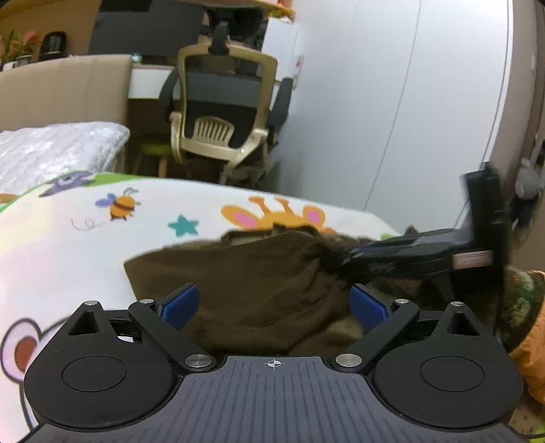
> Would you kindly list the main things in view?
Dark cloth, printed white mat, chair, bed, tall white panel, black robotic equipment.
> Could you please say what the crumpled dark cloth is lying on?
The crumpled dark cloth is lying on a white mat with colourful printed pictures.
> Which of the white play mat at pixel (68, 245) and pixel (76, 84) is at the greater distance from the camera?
Pixel (76, 84) is deeper.
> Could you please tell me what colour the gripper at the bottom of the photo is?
The gripper is black.
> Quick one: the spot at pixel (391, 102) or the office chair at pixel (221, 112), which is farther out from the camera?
The office chair lies farther out.
